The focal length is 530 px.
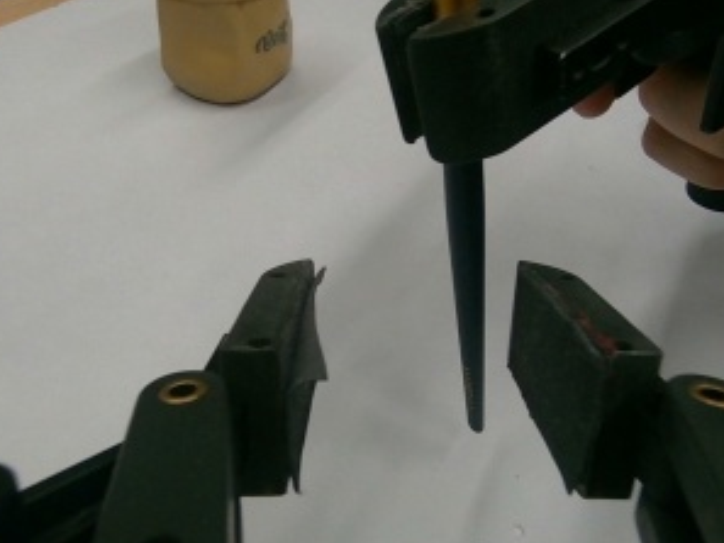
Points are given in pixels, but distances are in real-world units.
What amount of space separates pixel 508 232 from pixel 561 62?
0.18 metres

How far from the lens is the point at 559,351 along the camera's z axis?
86 mm

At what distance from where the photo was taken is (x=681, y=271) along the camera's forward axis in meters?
0.26

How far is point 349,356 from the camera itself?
21.4cm

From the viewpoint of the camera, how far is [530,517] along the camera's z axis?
0.575 ft

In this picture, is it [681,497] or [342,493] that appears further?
[342,493]

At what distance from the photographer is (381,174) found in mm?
295

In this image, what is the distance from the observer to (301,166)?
11.64 inches

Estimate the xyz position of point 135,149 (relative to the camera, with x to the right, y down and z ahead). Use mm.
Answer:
(-128, -69, 298)

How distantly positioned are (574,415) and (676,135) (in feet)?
0.43

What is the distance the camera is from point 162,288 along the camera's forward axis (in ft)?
0.76

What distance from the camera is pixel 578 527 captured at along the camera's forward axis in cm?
17.4

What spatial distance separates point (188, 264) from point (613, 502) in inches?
7.72

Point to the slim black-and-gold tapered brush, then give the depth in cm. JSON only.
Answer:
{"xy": [466, 305], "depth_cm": 11.2}

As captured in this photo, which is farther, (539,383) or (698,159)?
(698,159)

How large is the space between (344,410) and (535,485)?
7.2cm

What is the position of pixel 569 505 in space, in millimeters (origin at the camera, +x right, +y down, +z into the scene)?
(71, 80, 179)

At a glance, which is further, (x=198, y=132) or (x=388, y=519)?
(x=198, y=132)
